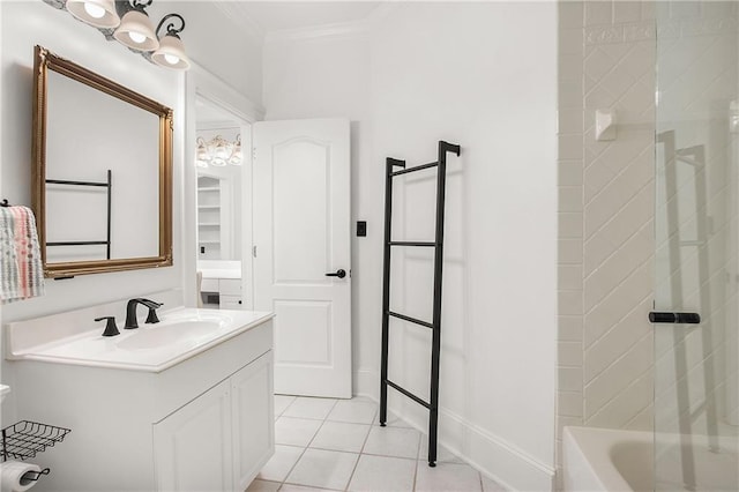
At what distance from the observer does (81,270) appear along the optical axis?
1.51 m

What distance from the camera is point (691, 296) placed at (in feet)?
4.30

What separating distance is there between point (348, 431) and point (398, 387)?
436mm

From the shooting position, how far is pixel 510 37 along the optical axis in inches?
71.8

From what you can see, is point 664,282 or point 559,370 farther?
point 559,370

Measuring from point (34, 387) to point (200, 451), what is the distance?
1.87 ft

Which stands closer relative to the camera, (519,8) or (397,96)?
(519,8)

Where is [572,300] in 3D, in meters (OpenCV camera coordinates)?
(0.84, 0.23, 1.60)

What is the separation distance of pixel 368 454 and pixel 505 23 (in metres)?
2.32

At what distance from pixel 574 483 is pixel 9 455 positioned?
75.2 inches

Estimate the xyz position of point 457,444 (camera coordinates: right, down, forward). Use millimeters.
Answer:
(484, 1086, 2125)

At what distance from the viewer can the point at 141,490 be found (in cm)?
116

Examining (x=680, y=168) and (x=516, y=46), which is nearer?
(x=680, y=168)

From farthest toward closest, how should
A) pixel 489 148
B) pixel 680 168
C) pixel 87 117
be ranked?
pixel 489 148 → pixel 87 117 → pixel 680 168

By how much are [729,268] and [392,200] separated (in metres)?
1.75

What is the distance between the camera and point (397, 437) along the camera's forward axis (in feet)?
7.63

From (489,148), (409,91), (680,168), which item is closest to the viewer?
(680,168)

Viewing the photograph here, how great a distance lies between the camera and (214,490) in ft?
4.79

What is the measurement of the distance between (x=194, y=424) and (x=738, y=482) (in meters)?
1.72

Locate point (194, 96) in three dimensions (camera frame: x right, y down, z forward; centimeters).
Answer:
(-100, -85, 221)

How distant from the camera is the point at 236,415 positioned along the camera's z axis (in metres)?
1.60

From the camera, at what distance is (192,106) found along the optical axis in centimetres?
218

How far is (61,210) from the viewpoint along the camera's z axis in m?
1.46
